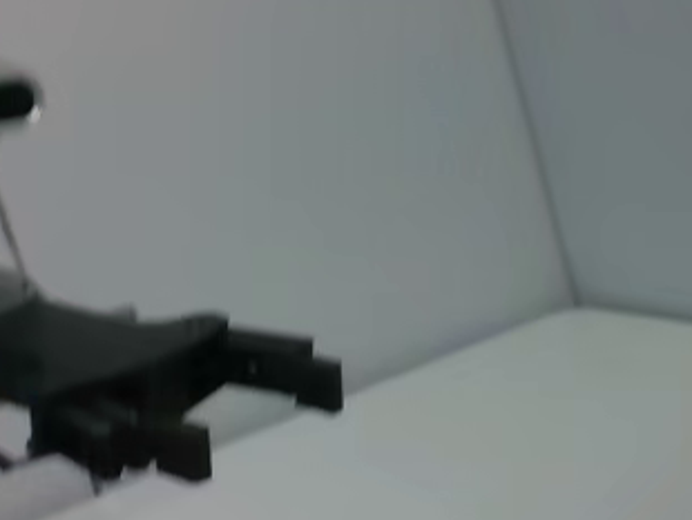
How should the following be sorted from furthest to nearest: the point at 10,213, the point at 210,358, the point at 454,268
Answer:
the point at 454,268 → the point at 10,213 → the point at 210,358

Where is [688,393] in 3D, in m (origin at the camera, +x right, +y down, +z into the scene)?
(0.192, 0.075, 0.746)

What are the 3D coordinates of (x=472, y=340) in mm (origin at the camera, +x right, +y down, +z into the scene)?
(93, 59, 988)

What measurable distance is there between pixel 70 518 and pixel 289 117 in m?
0.30

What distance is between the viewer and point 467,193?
981 mm

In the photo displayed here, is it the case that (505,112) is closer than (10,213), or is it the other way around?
(10,213)

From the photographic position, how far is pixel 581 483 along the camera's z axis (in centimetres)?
66.2

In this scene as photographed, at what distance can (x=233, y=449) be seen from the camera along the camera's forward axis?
2.950 ft

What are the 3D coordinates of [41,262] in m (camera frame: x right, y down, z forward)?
(-0.193, 0.002, 0.878)

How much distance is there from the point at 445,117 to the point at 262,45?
14.3 cm

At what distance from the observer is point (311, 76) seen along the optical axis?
36.82 inches

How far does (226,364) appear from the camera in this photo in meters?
0.54

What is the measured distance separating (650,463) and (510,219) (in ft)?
1.18

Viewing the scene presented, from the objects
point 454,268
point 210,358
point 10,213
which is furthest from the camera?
point 454,268

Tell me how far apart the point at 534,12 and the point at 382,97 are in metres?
0.12

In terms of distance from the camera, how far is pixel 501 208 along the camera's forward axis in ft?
3.25

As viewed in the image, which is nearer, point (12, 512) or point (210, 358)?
point (210, 358)

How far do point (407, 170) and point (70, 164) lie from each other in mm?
233

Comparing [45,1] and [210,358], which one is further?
[45,1]

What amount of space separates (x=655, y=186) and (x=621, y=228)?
6.0cm

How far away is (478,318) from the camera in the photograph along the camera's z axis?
0.99 metres

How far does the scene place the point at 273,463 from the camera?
2.776ft

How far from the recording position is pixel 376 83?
3.123 feet
